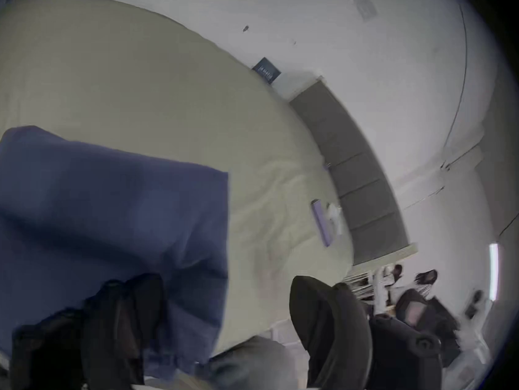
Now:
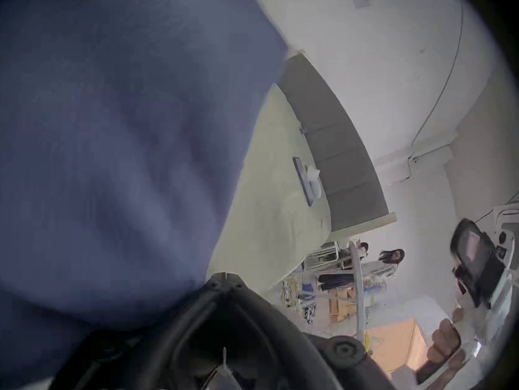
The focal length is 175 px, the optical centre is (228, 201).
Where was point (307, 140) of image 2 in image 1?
[330, 175]
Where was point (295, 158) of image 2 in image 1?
[314, 201]
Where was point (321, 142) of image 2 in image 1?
[343, 176]
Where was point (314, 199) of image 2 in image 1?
[334, 238]
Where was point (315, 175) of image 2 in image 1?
[337, 212]
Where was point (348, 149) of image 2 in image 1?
[370, 181]
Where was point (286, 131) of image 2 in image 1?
[305, 175]
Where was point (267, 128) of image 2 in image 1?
[281, 185]
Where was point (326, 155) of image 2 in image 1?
[348, 189]
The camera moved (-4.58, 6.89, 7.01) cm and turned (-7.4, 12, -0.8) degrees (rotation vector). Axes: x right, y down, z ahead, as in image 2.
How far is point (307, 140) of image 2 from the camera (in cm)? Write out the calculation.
Match in image 1: (330, 175)
Lens distortion: too large to triangulate
Estimated depth ≈ 78.2 cm
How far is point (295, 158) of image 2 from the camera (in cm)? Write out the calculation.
Match in image 1: (314, 201)
Lens distortion: too large to triangulate
Estimated depth ≈ 52.3 cm
